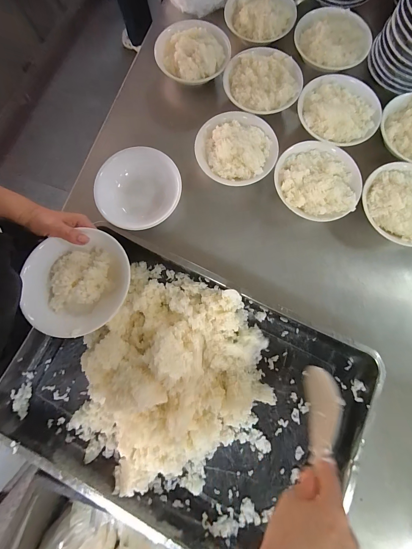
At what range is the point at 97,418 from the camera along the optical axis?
49.4cm

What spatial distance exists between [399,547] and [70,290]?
69.7 cm

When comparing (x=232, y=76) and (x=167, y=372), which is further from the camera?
(x=232, y=76)

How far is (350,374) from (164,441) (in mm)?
341

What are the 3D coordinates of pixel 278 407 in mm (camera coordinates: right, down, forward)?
(134, 229, 512)

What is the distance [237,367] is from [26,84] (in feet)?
6.083

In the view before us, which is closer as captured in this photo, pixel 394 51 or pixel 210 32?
pixel 394 51

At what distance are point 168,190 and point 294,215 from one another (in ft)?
0.877

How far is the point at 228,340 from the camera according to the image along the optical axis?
0.482 meters

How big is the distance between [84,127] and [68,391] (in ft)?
5.203

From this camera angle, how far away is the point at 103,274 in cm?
44.7

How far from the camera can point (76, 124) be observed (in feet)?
4.787

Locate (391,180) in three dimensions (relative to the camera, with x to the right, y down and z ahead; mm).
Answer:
(366, -192, 469)

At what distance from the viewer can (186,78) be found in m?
0.498

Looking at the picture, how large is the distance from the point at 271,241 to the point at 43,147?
65.46 inches

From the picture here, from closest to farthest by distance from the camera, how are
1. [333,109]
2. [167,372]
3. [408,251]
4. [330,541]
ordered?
[330,541] < [167,372] < [333,109] < [408,251]

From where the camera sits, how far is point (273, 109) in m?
0.491

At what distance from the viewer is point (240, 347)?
18.79 inches

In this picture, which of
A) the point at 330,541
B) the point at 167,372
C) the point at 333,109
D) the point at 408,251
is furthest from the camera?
the point at 408,251

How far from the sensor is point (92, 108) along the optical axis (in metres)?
1.476

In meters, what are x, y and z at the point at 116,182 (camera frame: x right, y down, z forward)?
(-0.177, -0.192, 0.480)

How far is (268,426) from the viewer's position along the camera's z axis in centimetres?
51.2
